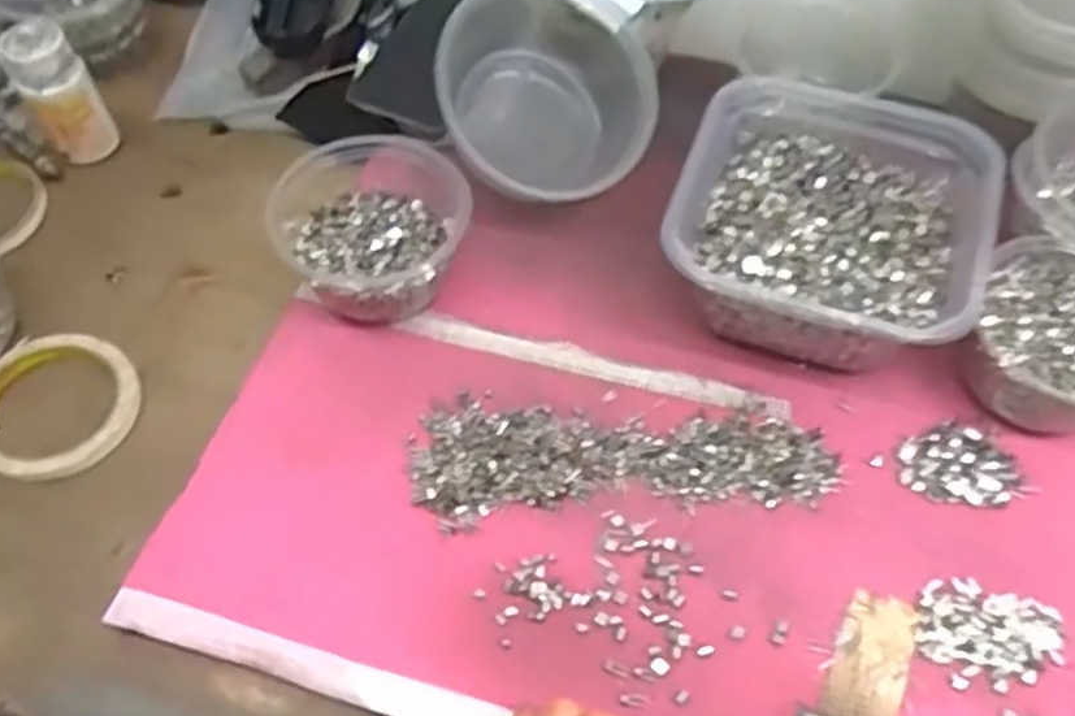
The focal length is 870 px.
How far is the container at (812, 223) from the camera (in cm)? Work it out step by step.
Edges: (671, 195), (989, 272)
Real size ≈ 19.6 cm
Size in the image = √((989 − 671)² + (272 − 195)²) = 327 px
Distance from the camera = focal length × real size / size in the image = 870 × 19.6 / 327 = 52.1 cm
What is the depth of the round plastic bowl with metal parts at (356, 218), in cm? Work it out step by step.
Edges: (265, 221), (470, 221)
Real size ≈ 12.7 cm
Size in the image = 470 − 265 = 205 px
Distance from the camera = focal length × real size / size in the image = 870 × 12.7 / 205 = 53.9 cm
